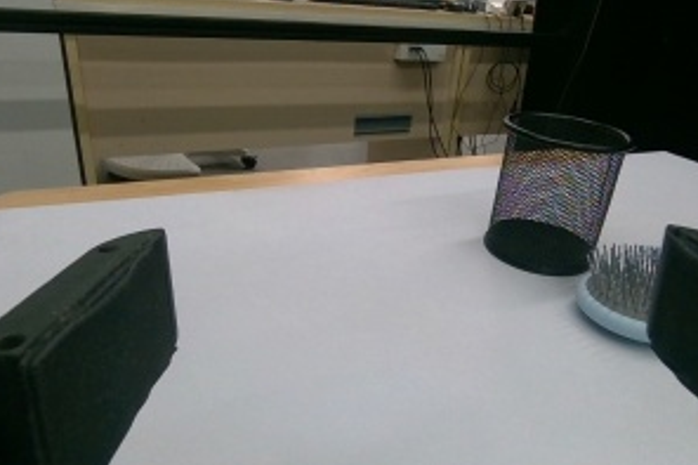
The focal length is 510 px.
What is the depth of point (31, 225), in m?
0.37
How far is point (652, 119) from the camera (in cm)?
156.5
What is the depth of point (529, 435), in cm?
22.7
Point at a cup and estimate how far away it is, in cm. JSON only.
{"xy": [567, 152], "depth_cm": 32.6}
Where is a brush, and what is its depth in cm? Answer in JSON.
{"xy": [614, 286], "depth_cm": 31.7}
